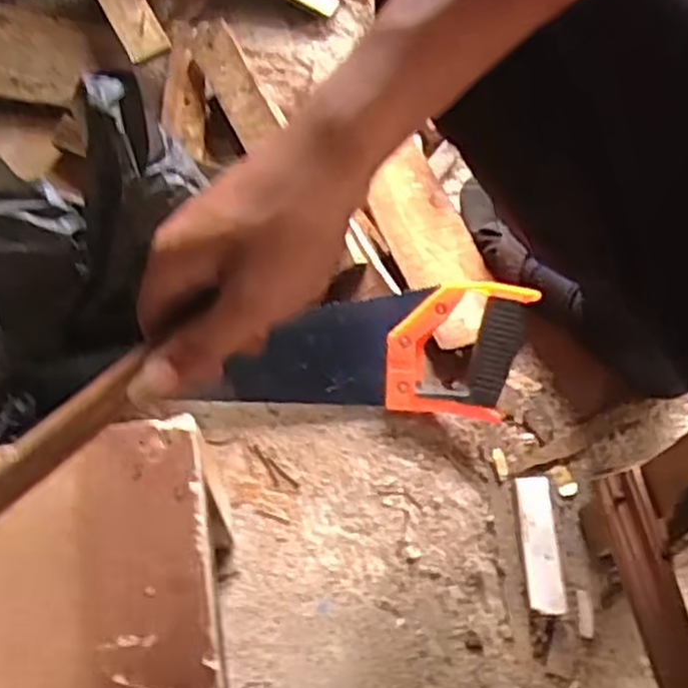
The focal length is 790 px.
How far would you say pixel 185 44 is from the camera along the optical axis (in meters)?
0.809

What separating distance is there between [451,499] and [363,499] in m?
0.075

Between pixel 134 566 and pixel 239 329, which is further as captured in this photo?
pixel 134 566

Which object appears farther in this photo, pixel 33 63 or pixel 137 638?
pixel 33 63

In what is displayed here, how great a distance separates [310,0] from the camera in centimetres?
89.6

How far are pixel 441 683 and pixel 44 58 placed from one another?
2.378ft

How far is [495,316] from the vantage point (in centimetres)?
73.8

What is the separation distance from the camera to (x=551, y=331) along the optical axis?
741 mm

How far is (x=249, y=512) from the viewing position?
65.8 cm

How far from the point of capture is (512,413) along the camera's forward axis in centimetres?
74.3

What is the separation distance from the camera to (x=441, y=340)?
73.5 cm

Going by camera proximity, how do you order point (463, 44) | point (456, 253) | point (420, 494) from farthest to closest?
point (456, 253) → point (420, 494) → point (463, 44)

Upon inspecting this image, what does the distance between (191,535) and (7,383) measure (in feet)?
0.982

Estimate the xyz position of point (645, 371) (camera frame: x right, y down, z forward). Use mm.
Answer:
(272, 23, 729)

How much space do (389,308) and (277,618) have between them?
0.863 ft

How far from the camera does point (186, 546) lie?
0.434 m

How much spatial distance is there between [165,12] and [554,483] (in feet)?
2.135

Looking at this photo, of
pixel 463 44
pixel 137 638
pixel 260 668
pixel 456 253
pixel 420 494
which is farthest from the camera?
pixel 456 253

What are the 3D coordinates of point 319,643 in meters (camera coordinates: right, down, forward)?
(-0.019, 0.222, 0.614)

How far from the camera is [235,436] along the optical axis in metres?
0.689

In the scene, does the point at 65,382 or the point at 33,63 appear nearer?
the point at 65,382

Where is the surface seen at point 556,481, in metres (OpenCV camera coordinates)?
(0.187, 0.119, 0.719)

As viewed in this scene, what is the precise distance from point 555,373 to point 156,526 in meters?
0.433
